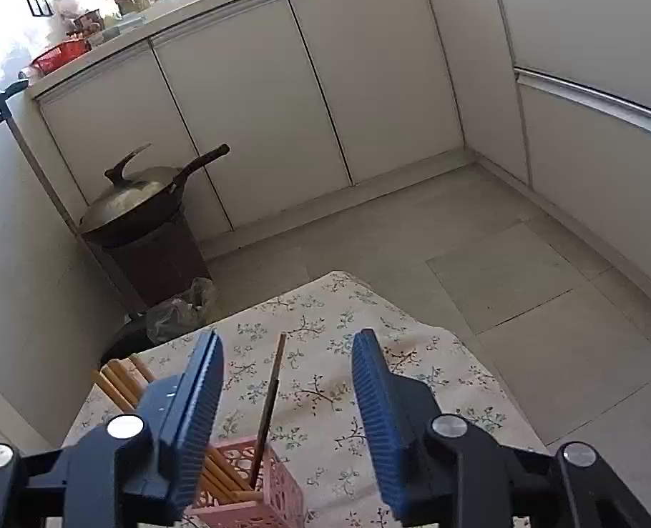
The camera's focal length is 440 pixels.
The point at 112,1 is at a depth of 1.4 meters.
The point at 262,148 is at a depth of 1.3 meters.
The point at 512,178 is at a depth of 1.2 meters.
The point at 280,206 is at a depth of 1.4 meters.
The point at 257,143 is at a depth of 1.3 meters.
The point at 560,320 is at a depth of 0.8 meters.
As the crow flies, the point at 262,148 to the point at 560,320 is 0.9 meters.
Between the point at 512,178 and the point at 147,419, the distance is 1.3 meters.
